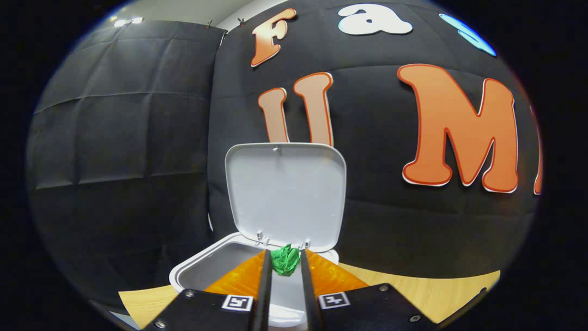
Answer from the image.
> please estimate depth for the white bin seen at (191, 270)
17.5 cm
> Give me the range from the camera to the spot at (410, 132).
30.9 cm
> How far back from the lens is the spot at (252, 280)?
8.7 cm
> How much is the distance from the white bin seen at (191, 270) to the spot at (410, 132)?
49.3 cm
